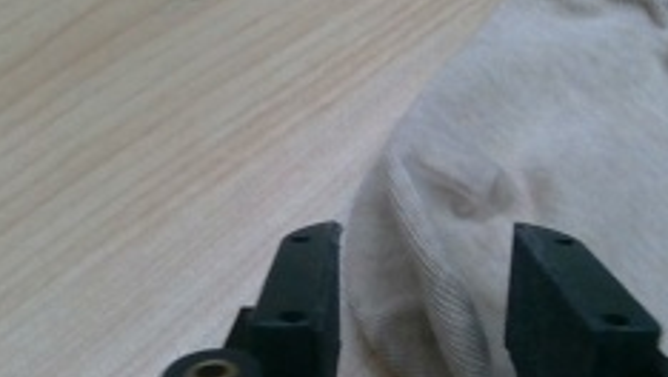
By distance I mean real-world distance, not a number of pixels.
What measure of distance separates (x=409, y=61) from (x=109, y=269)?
9.7 centimetres

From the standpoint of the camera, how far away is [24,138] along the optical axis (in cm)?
16.9

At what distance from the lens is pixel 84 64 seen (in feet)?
0.603

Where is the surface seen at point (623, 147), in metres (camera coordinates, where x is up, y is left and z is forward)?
(0.009, -0.066, 0.138)

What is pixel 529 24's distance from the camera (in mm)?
163

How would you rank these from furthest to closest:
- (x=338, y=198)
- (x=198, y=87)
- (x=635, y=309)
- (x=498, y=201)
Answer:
(x=198, y=87) > (x=338, y=198) > (x=498, y=201) > (x=635, y=309)

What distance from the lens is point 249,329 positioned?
71 mm

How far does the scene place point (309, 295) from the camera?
78mm

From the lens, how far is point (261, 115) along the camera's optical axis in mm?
169

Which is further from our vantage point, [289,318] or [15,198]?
[15,198]

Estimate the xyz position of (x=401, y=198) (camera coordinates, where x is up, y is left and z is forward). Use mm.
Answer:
(-2, -12, 110)

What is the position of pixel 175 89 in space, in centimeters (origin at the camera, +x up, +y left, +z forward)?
(2.7, 4.4, 17.6)

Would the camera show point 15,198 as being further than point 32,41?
No

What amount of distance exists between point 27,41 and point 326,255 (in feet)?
0.475

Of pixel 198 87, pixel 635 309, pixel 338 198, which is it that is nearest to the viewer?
pixel 635 309

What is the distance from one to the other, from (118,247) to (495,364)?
0.094m

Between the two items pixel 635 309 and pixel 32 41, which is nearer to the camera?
pixel 635 309

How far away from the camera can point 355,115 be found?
0.548ft

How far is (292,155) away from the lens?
161 mm

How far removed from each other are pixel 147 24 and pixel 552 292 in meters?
0.155

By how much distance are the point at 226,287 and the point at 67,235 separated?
43 mm

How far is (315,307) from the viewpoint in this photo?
0.246 ft

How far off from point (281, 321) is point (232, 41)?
0.129 metres
